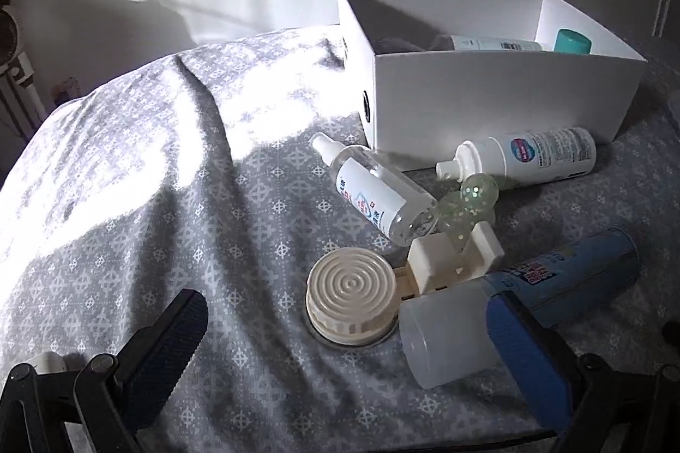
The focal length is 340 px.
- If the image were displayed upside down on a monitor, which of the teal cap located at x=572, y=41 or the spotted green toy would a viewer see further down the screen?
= the teal cap
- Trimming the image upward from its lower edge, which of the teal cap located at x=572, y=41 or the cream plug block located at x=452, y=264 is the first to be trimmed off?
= the cream plug block
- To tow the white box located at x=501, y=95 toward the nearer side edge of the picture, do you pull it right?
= yes
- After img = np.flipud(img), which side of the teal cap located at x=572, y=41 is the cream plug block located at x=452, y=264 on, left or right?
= left
